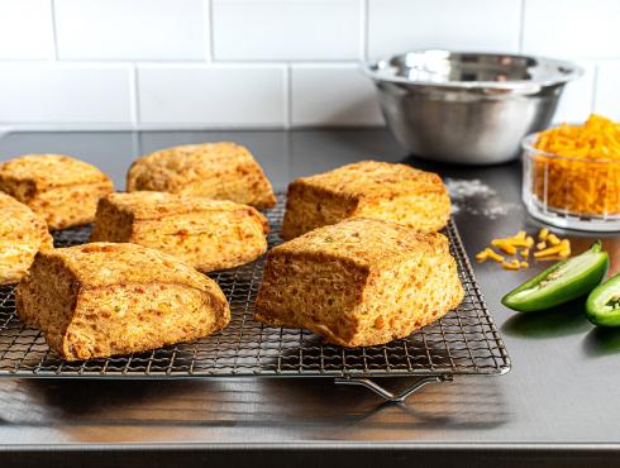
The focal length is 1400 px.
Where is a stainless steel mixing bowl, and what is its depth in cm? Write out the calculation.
Location: (468, 101)
Opposite edges: (382, 104), (557, 99)
Size in the image = √((557 - 382)² + (104 - 99)²) = 175 px
True size ≈ 13.6 cm
Distance from the camera = focal length × true size / size in the image = 1400 × 13.6 / 175 = 108.8 cm
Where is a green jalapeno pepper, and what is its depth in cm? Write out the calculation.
Location: (561, 282)
Opposite edges: (506, 306), (607, 258)
Size in the image = √((607 - 506)² + (306 - 258)²) = 112 px
True size ≈ 6.7 cm
Distance from the camera = focal length × true size / size in the image = 1400 × 6.7 / 112 = 83.8 cm
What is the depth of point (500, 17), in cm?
119.3
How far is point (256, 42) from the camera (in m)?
1.200
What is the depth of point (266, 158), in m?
1.143
